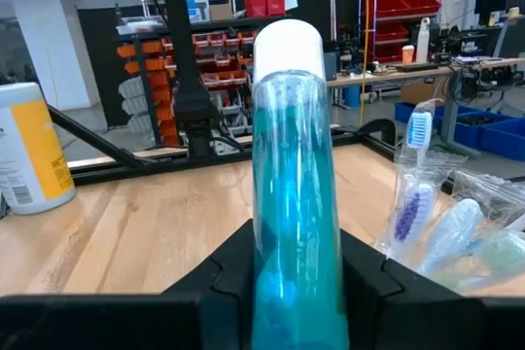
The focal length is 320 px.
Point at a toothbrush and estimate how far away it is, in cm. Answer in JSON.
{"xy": [451, 236], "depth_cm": 14.0}
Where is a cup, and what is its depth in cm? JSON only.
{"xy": [407, 49], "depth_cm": 263.7}
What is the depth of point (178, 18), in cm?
58.0
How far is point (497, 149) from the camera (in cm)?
260.0
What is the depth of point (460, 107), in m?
3.106
